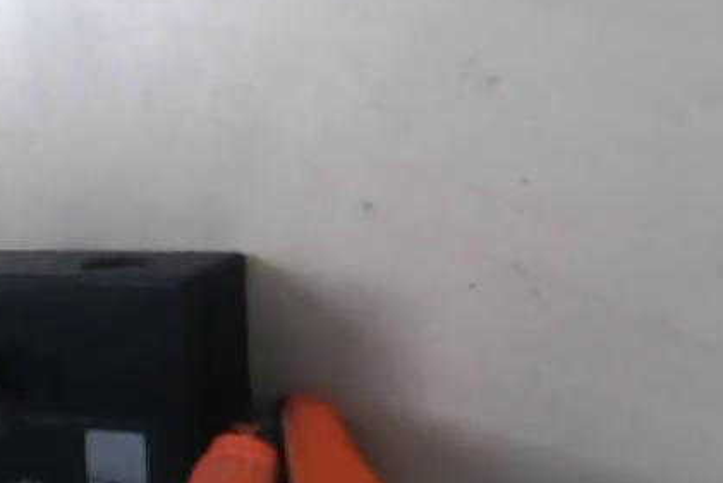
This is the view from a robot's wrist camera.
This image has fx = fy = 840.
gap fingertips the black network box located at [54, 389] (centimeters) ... 3.5
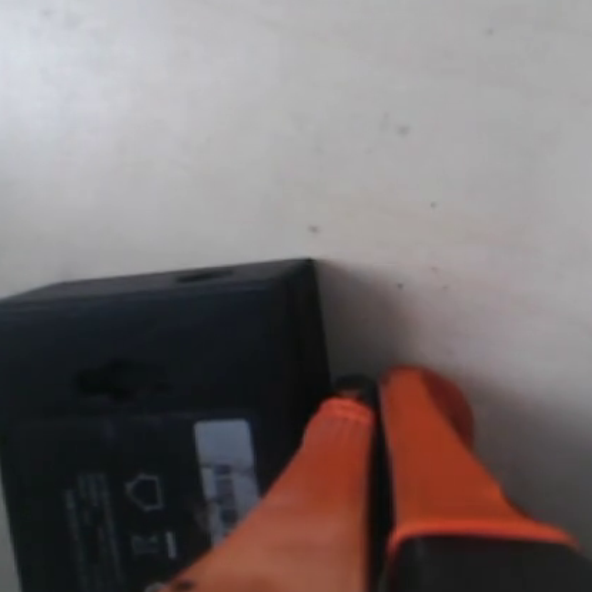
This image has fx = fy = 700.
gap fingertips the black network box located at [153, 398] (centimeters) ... 3.9
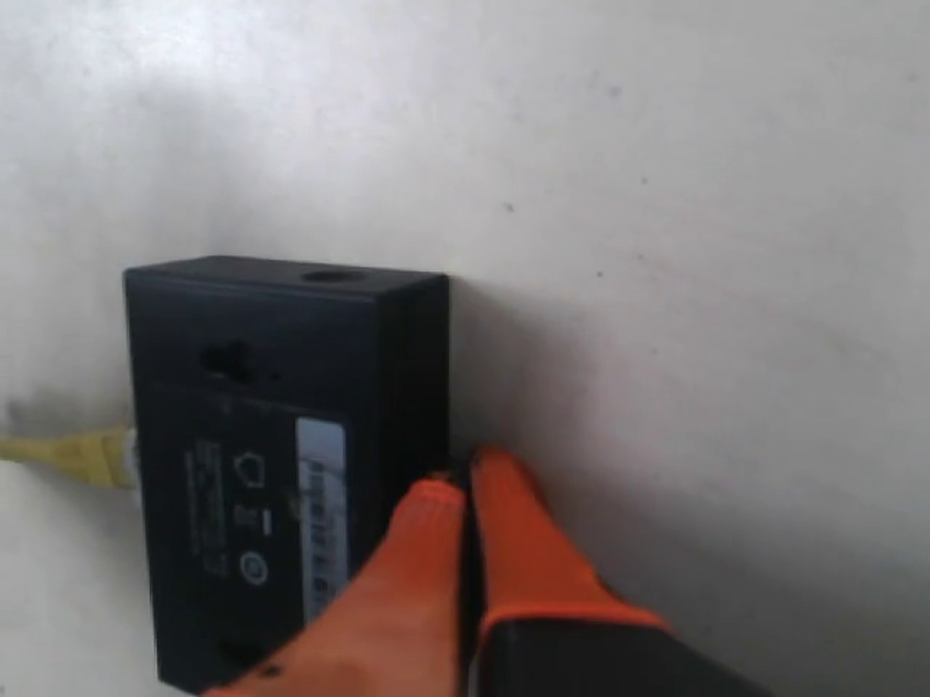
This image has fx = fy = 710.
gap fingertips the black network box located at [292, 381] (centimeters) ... 3.8
